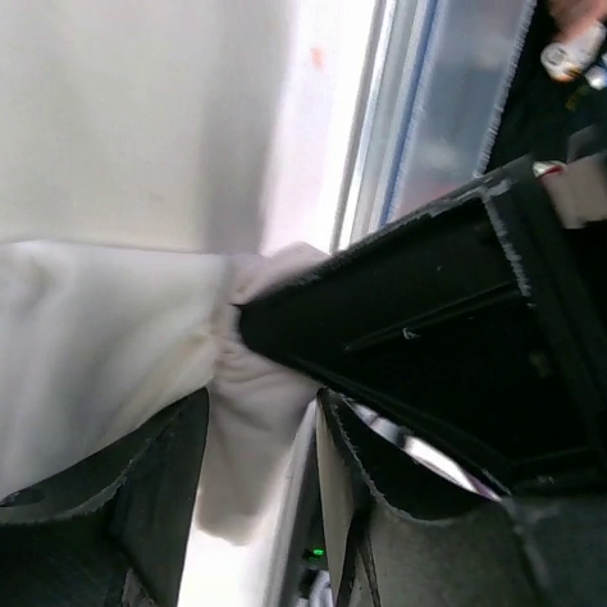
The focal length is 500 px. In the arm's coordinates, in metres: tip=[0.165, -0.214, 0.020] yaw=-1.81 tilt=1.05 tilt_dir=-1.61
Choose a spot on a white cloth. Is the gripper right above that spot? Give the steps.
White cloth: pixel (94, 336)
Where the gripper would land: (258, 393)
Gap right in the image ≈ -0.036 m
Gap up in the image ≈ 0.043 m
Image right, in the arm's axes = (cos(yaw), sin(yaw)) = (cos(-1.81), sin(-1.81)) = (-0.237, -0.972)
Image up, in the arm's axes = (-sin(yaw), cos(yaw)) = (0.972, -0.237)
Move = gap right × image right + gap up × image up = -0.036 × (-0.237, -0.972) + 0.043 × (0.972, -0.237) = (0.050, 0.025) m
New position = tip + move = (0.165, -0.214) + (0.050, 0.025) = (0.215, -0.189) m
Distance to move = √(0.050² + 0.025²) = 0.056 m
Lined up (within 0.02 m)? 0.056 ≥ 0.02, so no
